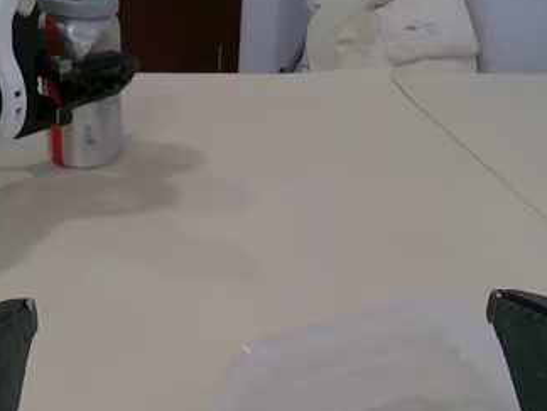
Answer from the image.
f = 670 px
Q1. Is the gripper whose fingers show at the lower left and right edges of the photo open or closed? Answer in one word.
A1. Open

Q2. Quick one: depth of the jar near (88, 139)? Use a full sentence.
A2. The distance from the camera to the jar near (88, 139) is 46.2 centimeters.

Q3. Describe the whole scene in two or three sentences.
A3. A pale tabletop fills most of the view, with a translucent plastic item near the bottom and dark gripper fingers at the lower left and right edges. At the upper left, a black and white robotic gripper is next to a silver and red container with a grey top. Behind the table are a dark brown panel, a pale wall and some cream-coloured fabric.

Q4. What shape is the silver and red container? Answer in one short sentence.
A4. It is cylindrical.

